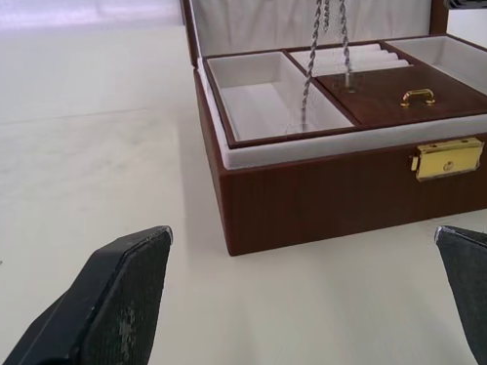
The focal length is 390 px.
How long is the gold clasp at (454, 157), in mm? 36 mm.
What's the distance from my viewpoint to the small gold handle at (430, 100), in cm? 20.7 cm.
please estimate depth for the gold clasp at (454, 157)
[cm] 18.9 cm.
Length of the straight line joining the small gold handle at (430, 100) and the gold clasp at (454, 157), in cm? 3.8 cm.
